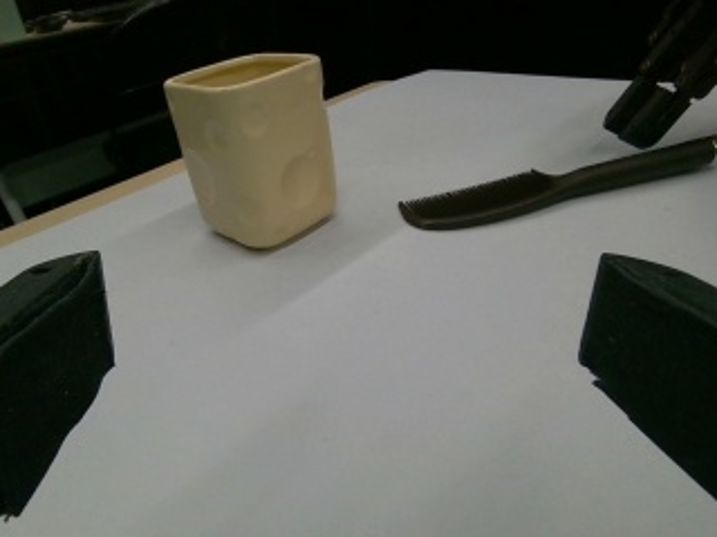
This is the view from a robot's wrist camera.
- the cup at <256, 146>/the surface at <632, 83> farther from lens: The surface at <632, 83>.
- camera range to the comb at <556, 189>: 34.7 cm.
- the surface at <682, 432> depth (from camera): 7.6 cm.
